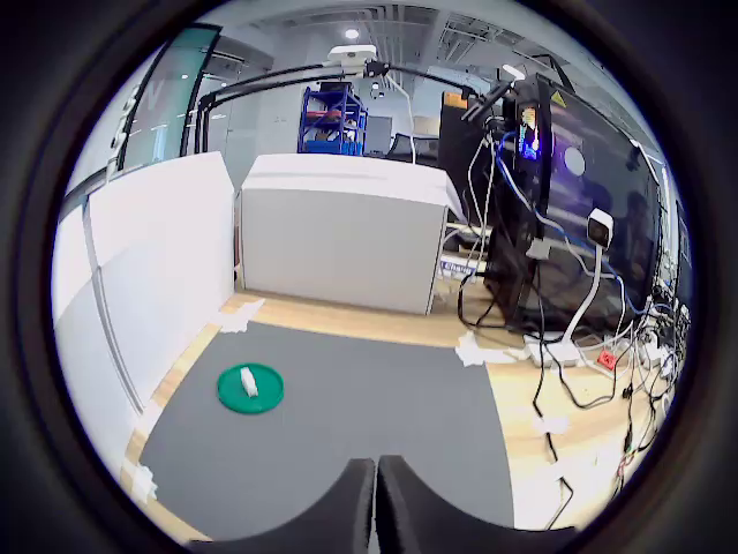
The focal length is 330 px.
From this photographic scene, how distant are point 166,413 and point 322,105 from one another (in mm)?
4310

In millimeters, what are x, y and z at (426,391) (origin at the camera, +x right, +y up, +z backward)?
(64, -127, -372)

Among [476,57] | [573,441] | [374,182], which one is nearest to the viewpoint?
[573,441]

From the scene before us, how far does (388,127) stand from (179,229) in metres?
5.673

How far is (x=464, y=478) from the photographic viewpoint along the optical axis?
245 mm

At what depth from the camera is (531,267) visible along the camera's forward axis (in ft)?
1.507

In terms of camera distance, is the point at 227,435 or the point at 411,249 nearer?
the point at 227,435

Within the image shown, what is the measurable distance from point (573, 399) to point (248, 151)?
4311 millimetres

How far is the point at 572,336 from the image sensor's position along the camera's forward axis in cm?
49.4

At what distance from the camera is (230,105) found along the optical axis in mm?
3038

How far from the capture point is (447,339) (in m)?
0.480

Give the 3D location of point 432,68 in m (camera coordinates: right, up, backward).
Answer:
(0.999, 3.598, -3.965)

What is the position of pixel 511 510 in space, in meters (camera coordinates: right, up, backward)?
(0.134, -0.218, -0.189)

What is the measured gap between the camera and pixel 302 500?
0.695ft

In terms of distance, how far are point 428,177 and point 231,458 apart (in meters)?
0.481

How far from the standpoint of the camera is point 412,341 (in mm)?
471

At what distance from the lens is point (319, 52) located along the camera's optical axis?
3.269m

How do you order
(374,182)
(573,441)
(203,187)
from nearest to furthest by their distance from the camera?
(573,441)
(203,187)
(374,182)

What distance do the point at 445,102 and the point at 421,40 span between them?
3943mm

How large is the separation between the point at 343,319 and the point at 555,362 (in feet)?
1.150

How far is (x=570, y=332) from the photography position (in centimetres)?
42.9

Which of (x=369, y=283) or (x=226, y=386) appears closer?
(x=226, y=386)

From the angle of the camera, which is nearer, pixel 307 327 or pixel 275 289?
pixel 307 327
